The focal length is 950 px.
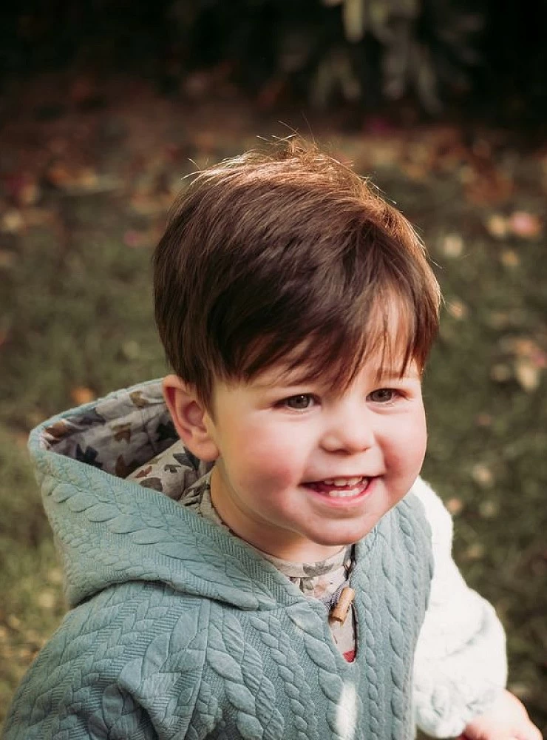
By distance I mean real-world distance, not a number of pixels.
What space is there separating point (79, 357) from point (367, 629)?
2.32 m

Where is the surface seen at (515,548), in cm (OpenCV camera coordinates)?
(76, 56, 296)

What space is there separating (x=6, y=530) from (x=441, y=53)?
11.5ft

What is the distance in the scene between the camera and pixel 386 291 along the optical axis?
133 cm

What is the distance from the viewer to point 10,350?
3725 millimetres

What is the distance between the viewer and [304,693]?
149 centimetres

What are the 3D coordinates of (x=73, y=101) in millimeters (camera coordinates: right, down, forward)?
(-1156, -1550, 5477)

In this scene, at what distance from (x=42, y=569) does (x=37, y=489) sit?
35 cm

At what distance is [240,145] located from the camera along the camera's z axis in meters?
5.09

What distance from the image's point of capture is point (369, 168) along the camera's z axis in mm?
4809

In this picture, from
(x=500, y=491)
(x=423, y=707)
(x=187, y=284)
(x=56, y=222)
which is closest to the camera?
(x=187, y=284)

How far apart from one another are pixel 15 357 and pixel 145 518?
235 centimetres

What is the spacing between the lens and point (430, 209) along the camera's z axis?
4516 millimetres

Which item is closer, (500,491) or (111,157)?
(500,491)

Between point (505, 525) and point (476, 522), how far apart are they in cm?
9

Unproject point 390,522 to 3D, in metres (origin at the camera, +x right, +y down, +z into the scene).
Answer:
(0.21, 0.27, 1.70)

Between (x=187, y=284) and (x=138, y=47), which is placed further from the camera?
(x=138, y=47)

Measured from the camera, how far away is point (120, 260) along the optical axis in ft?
13.9

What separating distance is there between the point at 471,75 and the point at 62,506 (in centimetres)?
455

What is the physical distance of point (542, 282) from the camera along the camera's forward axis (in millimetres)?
4090

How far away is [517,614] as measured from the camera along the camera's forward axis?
9.08ft

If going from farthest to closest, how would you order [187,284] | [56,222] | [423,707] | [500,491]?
[56,222] → [500,491] → [423,707] → [187,284]
